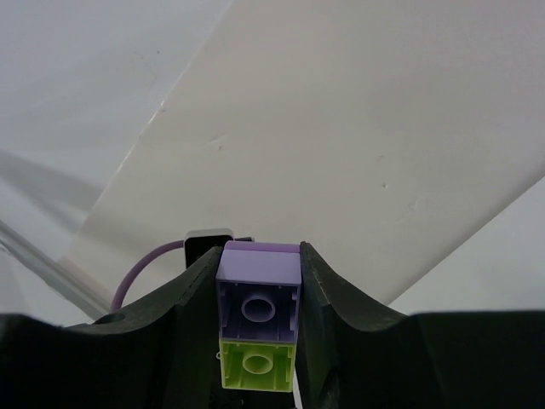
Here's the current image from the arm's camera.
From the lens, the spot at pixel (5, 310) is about 66.5 cm away.
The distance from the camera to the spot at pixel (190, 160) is 60.2 cm.
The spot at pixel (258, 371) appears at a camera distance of 14.4 cm.
